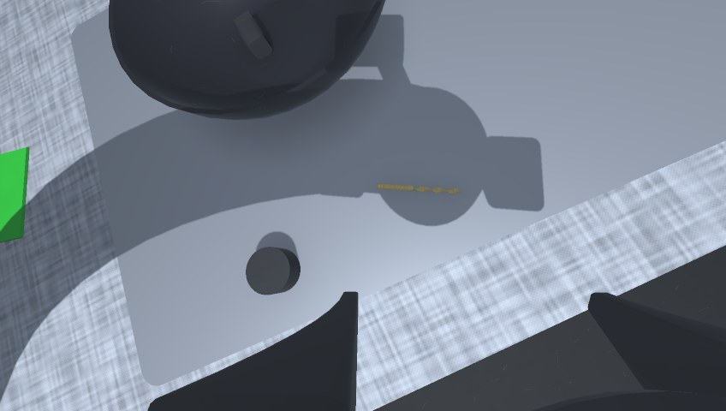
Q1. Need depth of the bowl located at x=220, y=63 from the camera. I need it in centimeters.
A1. 25.1

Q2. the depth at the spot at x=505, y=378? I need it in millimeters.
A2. 832

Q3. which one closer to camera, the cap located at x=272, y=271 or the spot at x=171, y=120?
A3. cap located at x=272, y=271

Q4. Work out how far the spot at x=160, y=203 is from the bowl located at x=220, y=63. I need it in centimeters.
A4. 11.9

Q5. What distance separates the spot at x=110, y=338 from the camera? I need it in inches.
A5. 9.2

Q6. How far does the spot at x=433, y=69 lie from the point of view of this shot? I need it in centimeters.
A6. 22.6

